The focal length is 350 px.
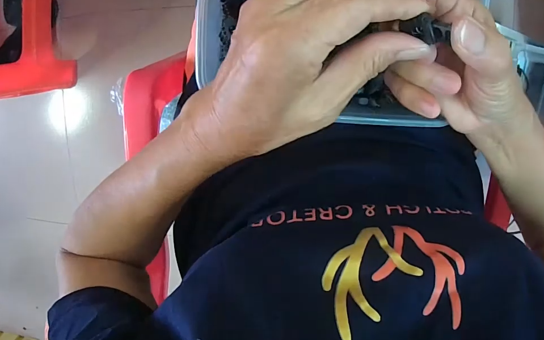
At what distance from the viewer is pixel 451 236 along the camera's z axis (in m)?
0.192

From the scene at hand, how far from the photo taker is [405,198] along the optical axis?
26.5 centimetres

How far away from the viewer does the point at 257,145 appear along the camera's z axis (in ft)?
0.609

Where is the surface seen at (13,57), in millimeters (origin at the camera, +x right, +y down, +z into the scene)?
(-674, -276, 679)

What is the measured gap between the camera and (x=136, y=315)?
0.640 ft

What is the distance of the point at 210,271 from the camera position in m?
0.191

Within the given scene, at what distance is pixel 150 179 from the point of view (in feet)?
0.727

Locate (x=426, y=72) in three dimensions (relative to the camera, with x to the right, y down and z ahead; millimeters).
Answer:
(86, -55, 177)

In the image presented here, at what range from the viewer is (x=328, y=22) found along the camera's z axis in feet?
0.424

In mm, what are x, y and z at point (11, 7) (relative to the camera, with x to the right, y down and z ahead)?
(-714, -419, 665)

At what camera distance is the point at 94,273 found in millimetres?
249

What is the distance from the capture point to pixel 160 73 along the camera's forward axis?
1.118 feet
